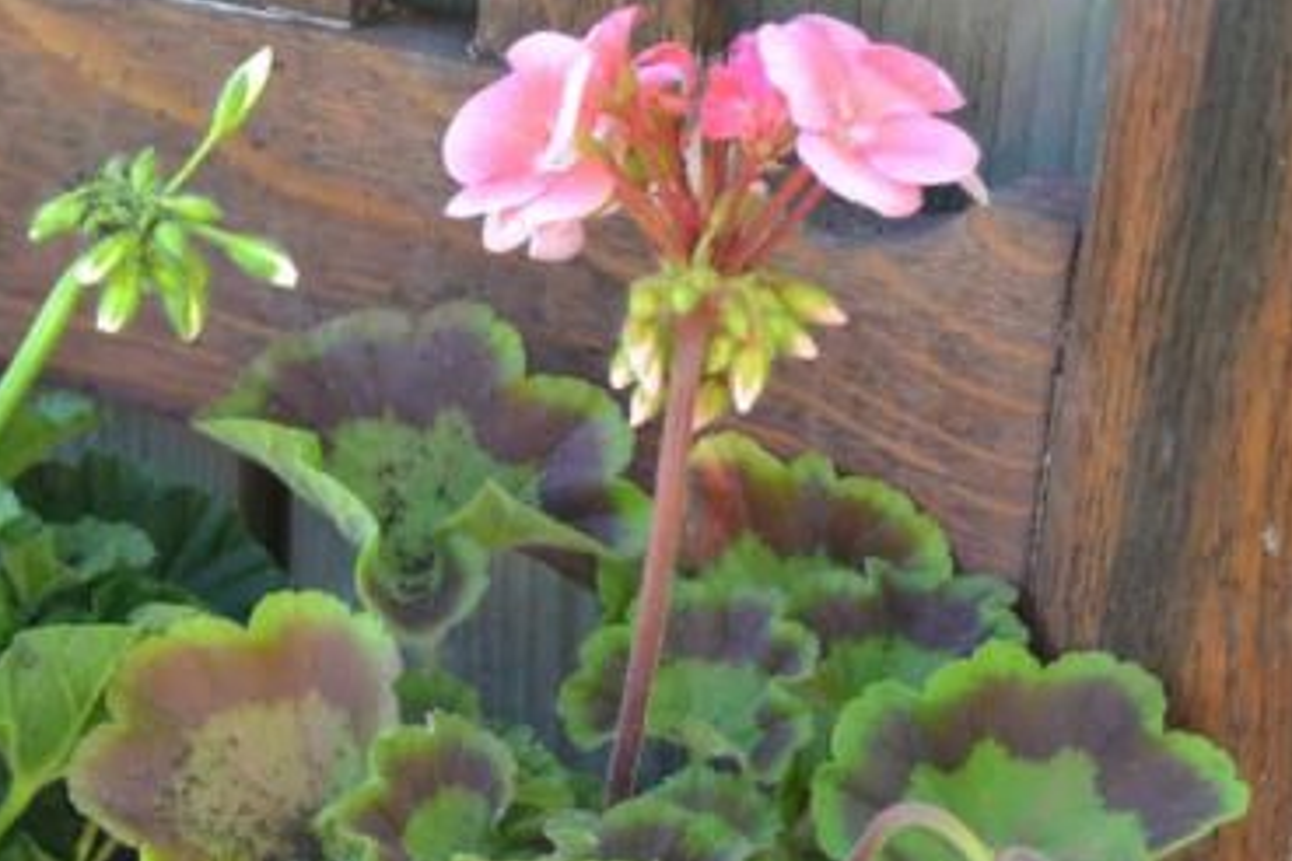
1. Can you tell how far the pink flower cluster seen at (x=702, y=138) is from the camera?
38.6 in
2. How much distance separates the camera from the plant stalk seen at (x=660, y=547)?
40.1 in
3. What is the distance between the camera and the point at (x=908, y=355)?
41.4 in
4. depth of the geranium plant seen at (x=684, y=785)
40.7 in
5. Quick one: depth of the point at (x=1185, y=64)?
39.2 in
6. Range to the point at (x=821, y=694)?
41.4 in
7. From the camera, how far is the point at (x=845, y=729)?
40.3 in
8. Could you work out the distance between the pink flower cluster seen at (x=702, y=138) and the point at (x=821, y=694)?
4.5 in
